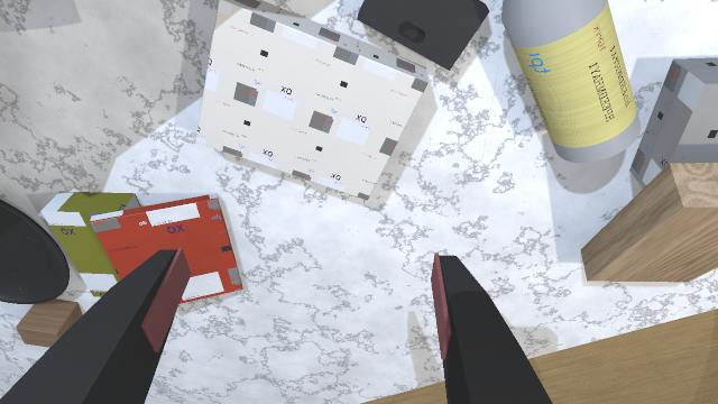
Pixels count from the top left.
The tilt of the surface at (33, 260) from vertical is 90 degrees.
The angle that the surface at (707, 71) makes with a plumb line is 0 degrees.
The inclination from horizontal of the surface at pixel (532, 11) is 40 degrees.
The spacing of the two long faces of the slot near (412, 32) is 1.0 centimeters.
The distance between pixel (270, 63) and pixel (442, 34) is 12.0 centimeters.
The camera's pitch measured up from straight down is 39 degrees.
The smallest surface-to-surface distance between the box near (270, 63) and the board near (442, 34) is 1.1 centimeters.
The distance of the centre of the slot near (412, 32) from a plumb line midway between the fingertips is 3.8 centimeters.
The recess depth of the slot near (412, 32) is 0.6 centimeters.
